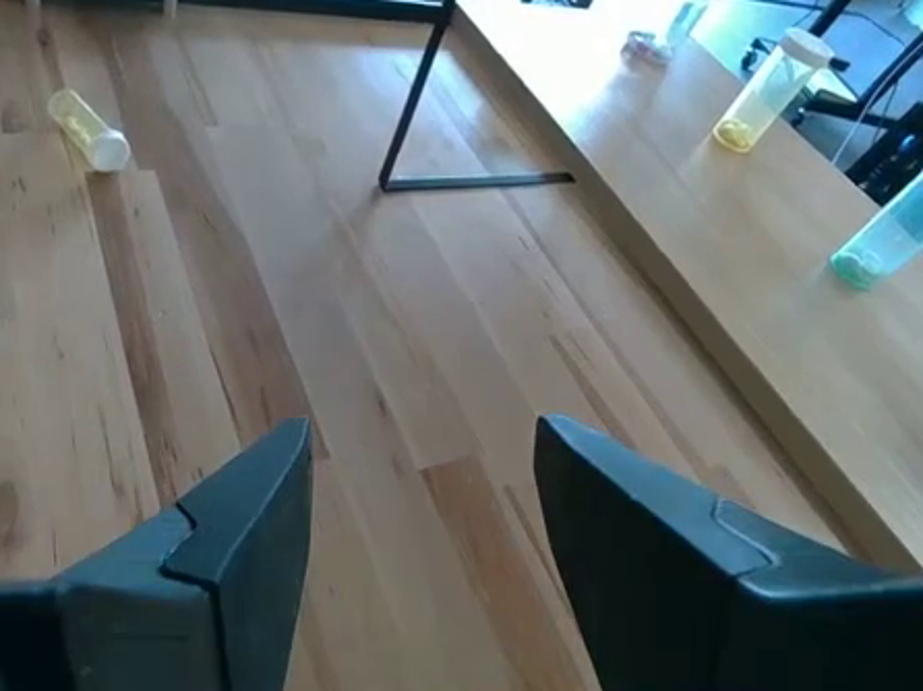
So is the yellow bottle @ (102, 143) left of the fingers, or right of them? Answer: Looks like left.
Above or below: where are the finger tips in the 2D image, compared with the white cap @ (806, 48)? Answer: In the 2D image, the finger tips are below the white cap @ (806, 48).
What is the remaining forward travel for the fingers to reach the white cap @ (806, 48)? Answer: The white cap @ (806, 48): 27.7cm.
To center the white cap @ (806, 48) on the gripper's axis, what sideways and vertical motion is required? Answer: To line the gripper up with the white cap @ (806, 48) in its own frame, it should move 21.4cm to the right and 7.1cm up.
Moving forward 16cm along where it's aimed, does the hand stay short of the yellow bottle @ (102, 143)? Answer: Yes
